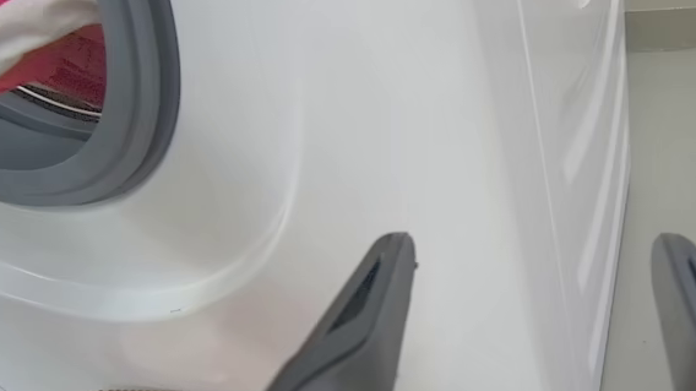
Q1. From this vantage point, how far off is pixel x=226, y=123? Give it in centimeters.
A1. The depth is 31 cm.

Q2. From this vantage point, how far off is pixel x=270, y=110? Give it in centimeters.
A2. The depth is 29 cm.

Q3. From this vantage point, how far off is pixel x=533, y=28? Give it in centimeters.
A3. The depth is 25 cm.

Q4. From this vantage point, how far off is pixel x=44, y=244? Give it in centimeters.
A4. The depth is 46 cm.

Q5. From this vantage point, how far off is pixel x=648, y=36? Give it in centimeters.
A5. The depth is 93 cm.

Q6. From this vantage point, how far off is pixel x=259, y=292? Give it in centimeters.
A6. The depth is 36 cm.

